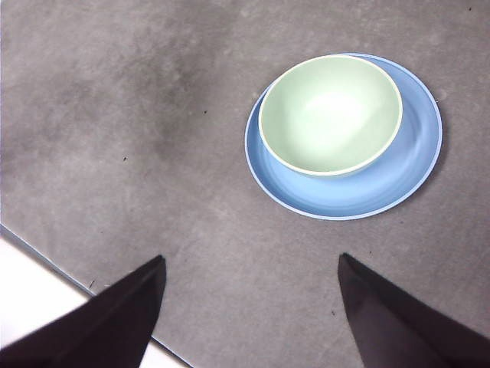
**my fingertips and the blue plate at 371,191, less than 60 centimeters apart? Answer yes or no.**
Yes

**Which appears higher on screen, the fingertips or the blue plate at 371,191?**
The blue plate at 371,191

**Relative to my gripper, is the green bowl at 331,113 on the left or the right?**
Right

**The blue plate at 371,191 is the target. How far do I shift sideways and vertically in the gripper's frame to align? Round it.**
12 centimeters to the right, then 7 centimeters down

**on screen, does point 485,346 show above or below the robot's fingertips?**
Below

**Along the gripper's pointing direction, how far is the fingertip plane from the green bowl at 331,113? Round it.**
30 centimeters

